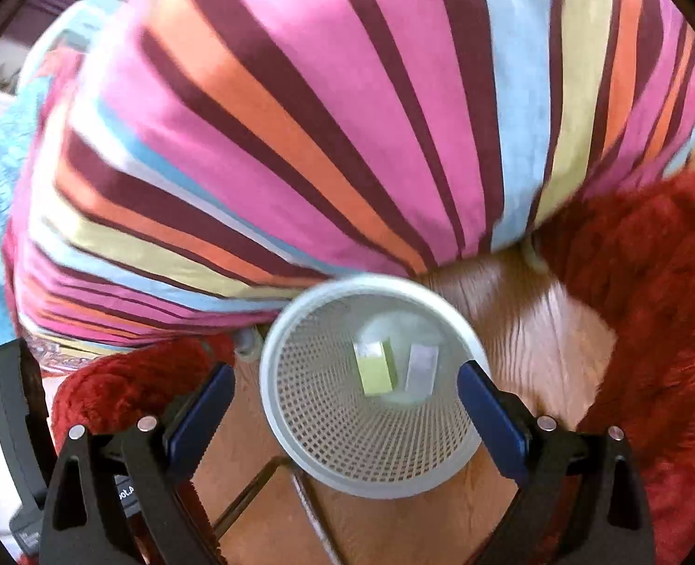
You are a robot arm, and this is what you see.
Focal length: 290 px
camera depth of the spot at x=401, y=220 (inches):
6.7
sensor-to-spot at x=453, y=92 distance (inches):
3.3
deeper of the spot at x=324, y=355 and the spot at x=343, y=273:
spot at x=324, y=355
measured distance the spot at x=401, y=220 to the spot at x=453, y=92 (inches):
3.6
